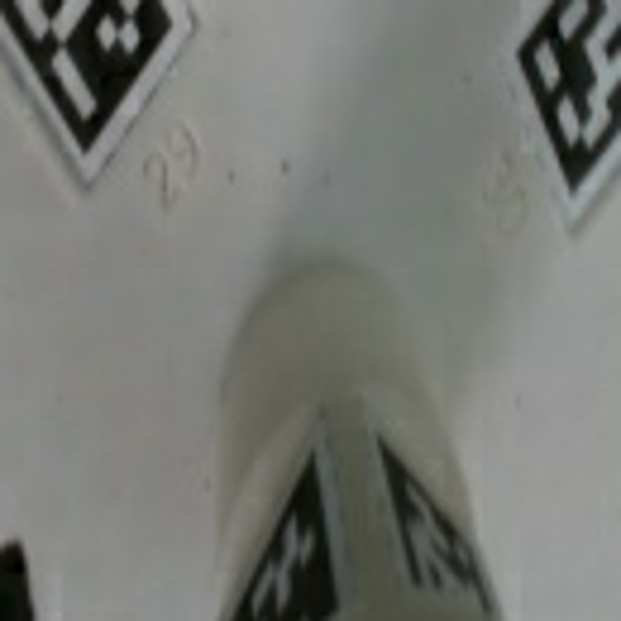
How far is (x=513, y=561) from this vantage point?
158 mm

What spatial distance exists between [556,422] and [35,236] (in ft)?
0.33

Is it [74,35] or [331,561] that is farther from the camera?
[74,35]

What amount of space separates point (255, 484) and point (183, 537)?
0.04 meters

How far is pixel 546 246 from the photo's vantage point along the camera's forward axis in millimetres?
142

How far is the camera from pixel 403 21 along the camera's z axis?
0.13m

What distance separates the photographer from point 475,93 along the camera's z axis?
0.13 metres

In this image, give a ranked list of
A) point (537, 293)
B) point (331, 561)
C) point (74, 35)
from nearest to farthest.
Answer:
point (331, 561) < point (74, 35) < point (537, 293)

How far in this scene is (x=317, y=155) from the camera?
13.1cm

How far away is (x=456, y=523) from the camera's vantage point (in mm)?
110

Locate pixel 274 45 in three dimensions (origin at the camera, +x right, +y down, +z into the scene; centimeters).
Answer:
(-0.6, -2.5, 12.6)

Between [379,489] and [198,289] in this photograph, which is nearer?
[379,489]

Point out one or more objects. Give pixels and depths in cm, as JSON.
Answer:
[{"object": "cylinder", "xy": [355, 532], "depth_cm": 9.7}]

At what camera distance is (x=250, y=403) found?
126 millimetres

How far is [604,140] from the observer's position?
0.14 metres

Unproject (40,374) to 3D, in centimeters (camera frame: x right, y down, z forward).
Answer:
(-4.8, 0.6, 13.4)

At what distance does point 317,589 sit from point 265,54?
5.3cm
